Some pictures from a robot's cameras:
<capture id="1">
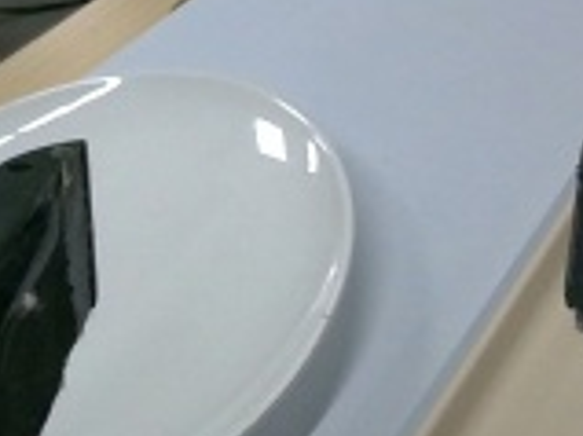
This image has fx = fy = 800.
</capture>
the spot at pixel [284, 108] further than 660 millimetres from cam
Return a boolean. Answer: false
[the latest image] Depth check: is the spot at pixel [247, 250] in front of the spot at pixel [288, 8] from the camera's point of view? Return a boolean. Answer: true
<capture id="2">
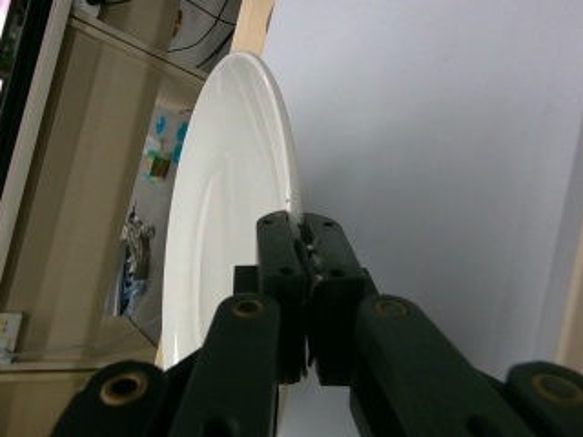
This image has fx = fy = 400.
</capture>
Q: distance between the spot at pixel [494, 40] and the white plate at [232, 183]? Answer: 139 millimetres
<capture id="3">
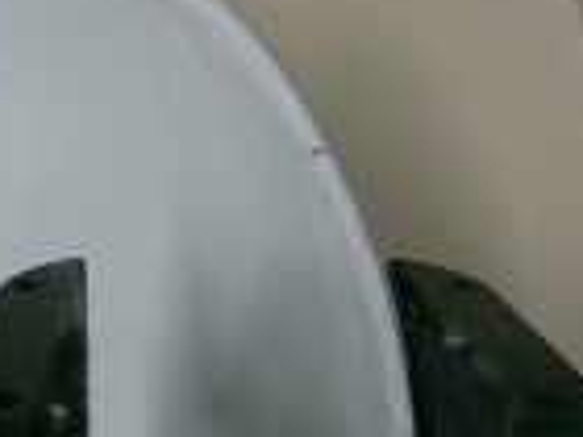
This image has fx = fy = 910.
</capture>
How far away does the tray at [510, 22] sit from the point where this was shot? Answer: 149 millimetres
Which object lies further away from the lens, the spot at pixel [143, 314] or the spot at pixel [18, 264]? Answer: the spot at pixel [18, 264]
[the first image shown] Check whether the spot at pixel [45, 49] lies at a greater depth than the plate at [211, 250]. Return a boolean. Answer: true
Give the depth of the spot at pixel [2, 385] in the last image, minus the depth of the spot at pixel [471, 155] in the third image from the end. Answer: -212 millimetres
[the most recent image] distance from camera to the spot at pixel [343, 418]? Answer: 98 millimetres
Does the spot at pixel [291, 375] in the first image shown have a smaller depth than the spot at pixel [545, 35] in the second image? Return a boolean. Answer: false
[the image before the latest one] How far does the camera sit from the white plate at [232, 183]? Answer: 203 millimetres
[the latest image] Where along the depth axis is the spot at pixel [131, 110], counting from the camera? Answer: 137 millimetres
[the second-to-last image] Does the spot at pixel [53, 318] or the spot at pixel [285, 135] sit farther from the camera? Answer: the spot at pixel [53, 318]
